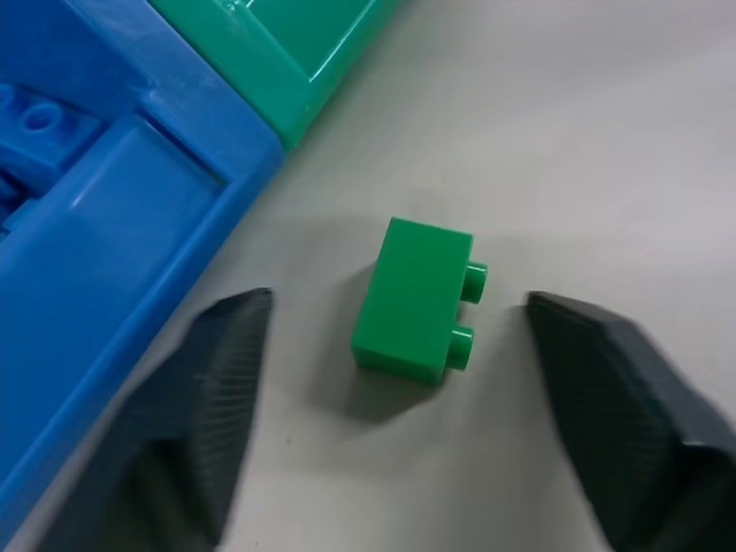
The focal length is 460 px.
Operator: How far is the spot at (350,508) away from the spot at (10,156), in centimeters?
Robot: Best guess: 10.0 centimeters.
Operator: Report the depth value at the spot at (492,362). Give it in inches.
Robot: I'd say 4.0 inches.
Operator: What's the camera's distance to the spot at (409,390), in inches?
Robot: Its depth is about 3.9 inches.
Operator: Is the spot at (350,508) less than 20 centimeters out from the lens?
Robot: yes
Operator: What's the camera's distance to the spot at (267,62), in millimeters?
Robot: It's 90 millimeters away.
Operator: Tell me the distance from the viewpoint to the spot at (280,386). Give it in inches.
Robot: Maybe 4.0 inches.
